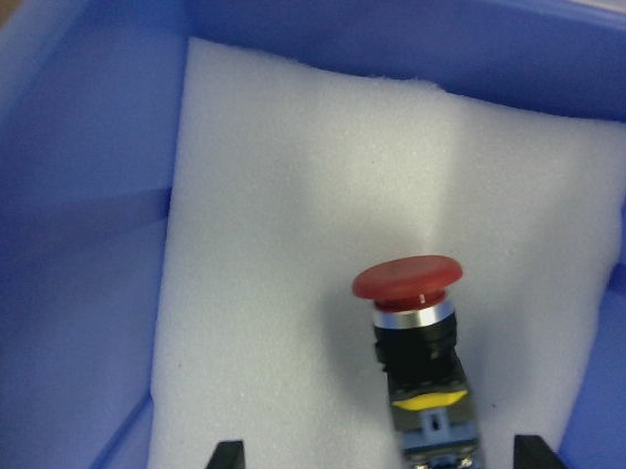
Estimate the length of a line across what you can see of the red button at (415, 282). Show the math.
Real size: about 3.7 cm
Endpoints: (353, 290), (460, 277)
Apparent size = sqrt((460 - 353)^2 + (290 - 277)^2) = 108 px
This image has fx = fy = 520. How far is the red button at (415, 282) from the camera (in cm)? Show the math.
Depth = focal length * real size / apparent size = 520 * 3.7 / 108 = 17.8 cm
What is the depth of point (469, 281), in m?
0.208
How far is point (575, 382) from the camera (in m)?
0.218
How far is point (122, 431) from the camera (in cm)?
18.3
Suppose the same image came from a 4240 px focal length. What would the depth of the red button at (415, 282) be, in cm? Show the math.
Depth = focal length * real size / apparent size = 4240 * 3.7 / 108 = 145.3 cm
